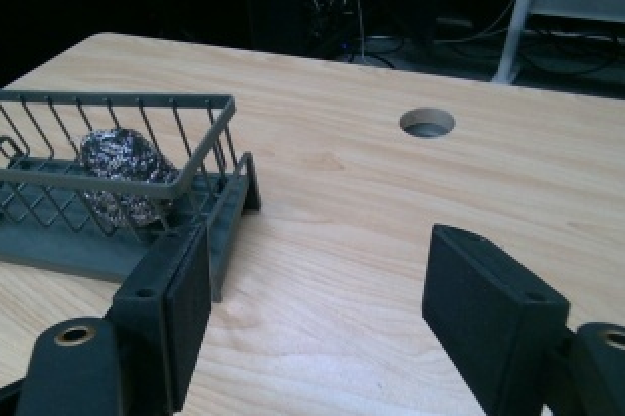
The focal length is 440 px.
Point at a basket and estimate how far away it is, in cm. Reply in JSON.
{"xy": [1, 222], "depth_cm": 35.9}
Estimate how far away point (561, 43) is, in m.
1.729
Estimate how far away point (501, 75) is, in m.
1.504
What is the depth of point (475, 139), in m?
0.378
